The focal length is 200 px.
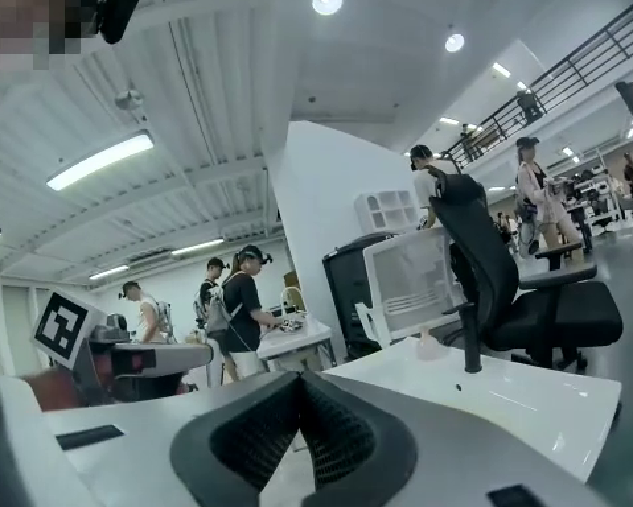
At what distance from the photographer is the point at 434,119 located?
16.606 feet

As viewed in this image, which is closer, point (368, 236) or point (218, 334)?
point (218, 334)

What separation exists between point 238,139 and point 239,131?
0.122m

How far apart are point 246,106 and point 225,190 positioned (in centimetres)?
163.6

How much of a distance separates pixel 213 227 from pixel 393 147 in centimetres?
616.5

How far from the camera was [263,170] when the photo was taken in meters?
2.579

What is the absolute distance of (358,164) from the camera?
11.099 ft

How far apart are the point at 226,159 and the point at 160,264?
331.2cm

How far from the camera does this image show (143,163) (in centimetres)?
178.6

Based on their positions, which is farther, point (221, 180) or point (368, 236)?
point (221, 180)

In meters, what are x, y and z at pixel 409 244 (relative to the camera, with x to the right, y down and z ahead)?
(0.437, -0.046, 0.916)

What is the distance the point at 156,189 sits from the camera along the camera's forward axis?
215.8 centimetres

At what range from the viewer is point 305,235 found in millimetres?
2064

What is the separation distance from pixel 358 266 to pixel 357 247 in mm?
148

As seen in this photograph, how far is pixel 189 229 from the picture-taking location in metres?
3.776

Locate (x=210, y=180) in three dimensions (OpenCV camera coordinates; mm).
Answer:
(-1353, -985, 2360)

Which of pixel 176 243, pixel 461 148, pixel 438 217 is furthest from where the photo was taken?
pixel 461 148

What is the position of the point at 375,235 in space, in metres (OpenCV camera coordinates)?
(0.497, -0.153, 1.663)

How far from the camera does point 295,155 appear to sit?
10.138ft

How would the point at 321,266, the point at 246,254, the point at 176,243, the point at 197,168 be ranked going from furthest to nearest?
the point at 176,243 > the point at 197,168 > the point at 321,266 > the point at 246,254

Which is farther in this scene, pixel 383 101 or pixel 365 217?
pixel 383 101

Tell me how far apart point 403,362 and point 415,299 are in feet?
1.478

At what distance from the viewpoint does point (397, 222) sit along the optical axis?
3081 millimetres
